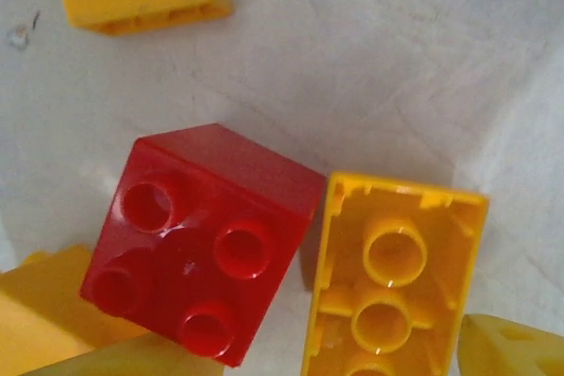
Question: Asked which side of the red lego at (x=209, y=215) the yellow lego at (x=399, y=240) is on, which answer would be the truth, left or right?
(A) left (B) right
Answer: B

Question: Which direction, left or right, in the image should the red lego at (x=209, y=215) be carried to place it onto the yellow lego at (x=399, y=240)?
(A) right (B) left
Answer: A

